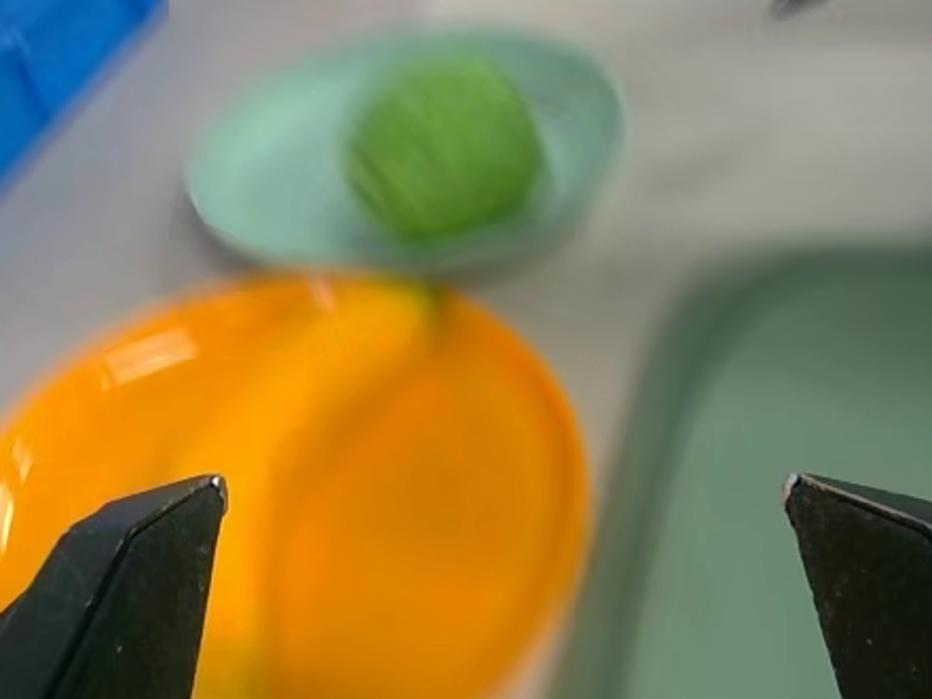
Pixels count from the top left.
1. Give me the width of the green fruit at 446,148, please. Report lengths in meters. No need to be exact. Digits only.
0.07
